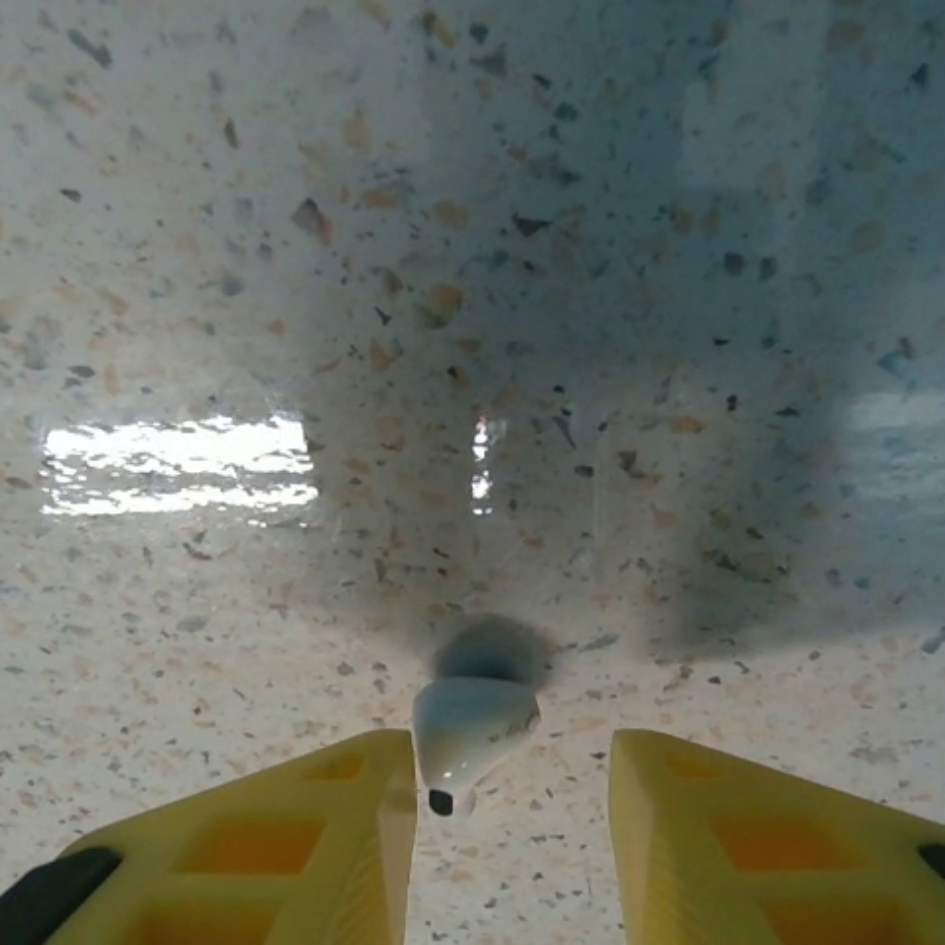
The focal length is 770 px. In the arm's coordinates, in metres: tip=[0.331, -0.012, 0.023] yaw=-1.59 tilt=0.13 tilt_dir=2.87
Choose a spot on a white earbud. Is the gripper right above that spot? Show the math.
White earbud: pixel (471, 719)
Spot straight below the gripper: (511, 737)
Offset right in the image ≈ -0.004 m
Offset up in the image ≈ 0.003 m
Image right, in the arm's axes = (cos(yaw), sin(yaw)) = (cos(-1.59), sin(-1.59)) = (-0.019, -1.000)
Image up, in the arm's axes = (-sin(yaw), cos(yaw)) = (1.000, -0.019)
Move = offset right × image right + offset up × image up = -0.004 × (-0.019, -1.000) + 0.003 × (1.000, -0.019) = (0.003, 0.004) m
New position = tip + move = (0.331, -0.012) + (0.003, 0.004) = (0.334, -0.008) m
Length of the move = √(0.003² + 0.004²) = 0.005 m
Lined up (within 0.02 m)? 0.005 < 0.02, so yes
